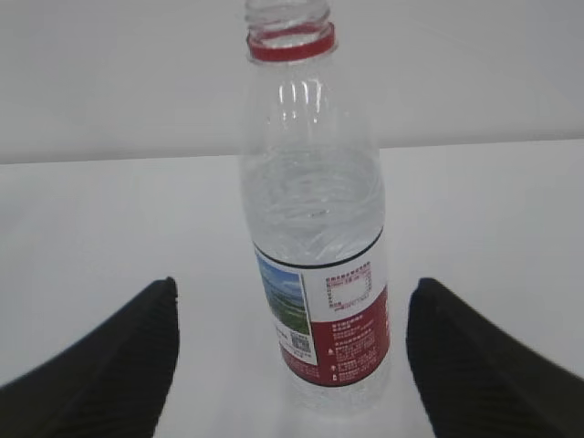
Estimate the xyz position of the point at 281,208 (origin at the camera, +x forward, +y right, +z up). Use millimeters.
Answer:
(180, -5, -2)

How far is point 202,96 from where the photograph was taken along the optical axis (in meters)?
0.49

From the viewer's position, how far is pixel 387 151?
18.51 inches

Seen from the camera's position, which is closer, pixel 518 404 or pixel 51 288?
pixel 518 404

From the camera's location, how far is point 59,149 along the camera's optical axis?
1.829 ft

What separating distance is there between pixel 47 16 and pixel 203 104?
0.17 meters

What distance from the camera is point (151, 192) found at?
1.527 ft

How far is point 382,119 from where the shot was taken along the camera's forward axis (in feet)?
1.57

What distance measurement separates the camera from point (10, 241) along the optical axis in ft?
1.42

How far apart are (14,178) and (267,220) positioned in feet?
1.54

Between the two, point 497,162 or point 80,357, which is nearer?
point 80,357

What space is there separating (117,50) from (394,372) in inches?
15.95

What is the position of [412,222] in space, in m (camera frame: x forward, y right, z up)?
(0.379, 0.100, -0.016)

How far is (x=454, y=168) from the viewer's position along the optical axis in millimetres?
430

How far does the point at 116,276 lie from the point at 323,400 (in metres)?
0.21

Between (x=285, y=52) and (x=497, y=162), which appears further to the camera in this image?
(x=497, y=162)

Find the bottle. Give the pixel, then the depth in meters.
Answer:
(315, 237), 0.181 meters

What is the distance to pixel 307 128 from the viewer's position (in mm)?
171
